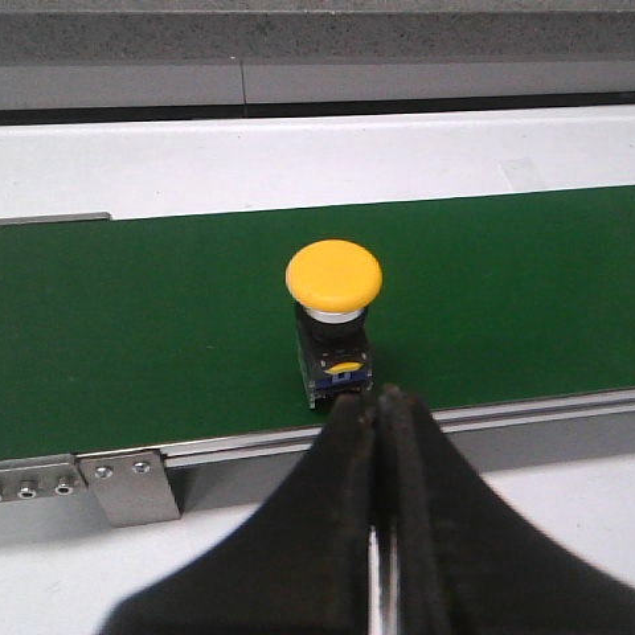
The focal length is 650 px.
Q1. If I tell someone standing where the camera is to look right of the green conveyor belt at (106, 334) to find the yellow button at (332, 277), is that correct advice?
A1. yes

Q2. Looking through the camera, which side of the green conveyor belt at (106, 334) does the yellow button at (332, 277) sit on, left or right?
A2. right

